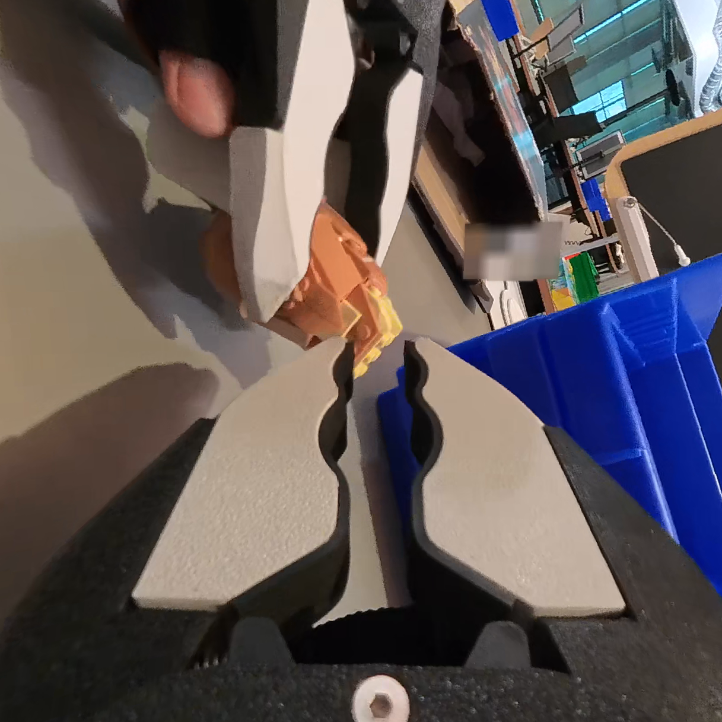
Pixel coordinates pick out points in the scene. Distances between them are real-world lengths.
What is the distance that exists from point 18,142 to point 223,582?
6.03 inches

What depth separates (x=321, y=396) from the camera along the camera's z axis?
103mm

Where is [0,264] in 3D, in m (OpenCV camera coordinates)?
(-0.098, -0.026, 0.136)

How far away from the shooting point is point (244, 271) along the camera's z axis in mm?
143

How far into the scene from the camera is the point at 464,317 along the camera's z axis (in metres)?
0.446

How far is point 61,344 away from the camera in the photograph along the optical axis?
14.2 cm

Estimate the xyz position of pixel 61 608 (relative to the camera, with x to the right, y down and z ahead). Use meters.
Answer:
(-0.039, 0.032, 0.063)

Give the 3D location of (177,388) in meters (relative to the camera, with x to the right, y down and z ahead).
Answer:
(-0.064, 0.010, 0.170)

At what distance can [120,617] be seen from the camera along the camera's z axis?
6.2 centimetres

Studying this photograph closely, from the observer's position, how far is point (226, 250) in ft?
0.531

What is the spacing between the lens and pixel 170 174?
152mm

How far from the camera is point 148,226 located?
18.1 centimetres

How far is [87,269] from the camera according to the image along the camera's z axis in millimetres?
156

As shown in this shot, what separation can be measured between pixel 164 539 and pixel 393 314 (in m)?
0.114
